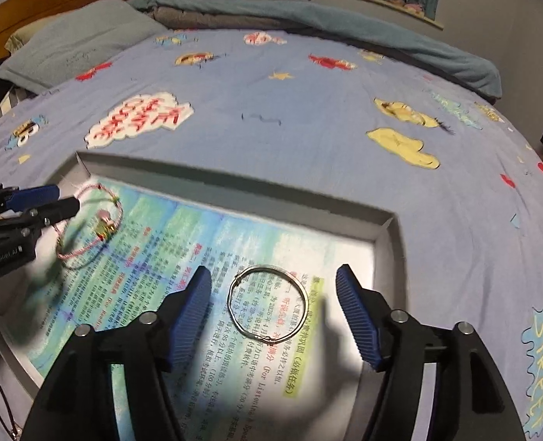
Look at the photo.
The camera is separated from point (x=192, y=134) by two hundred fifty-five millimetres.
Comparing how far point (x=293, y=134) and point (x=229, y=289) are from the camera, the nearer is point (x=229, y=289).
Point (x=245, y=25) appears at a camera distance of seven hundred thirty-three millimetres.
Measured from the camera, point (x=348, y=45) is seven hundred twenty-one millimetres away.
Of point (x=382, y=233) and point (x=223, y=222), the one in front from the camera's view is point (x=382, y=233).
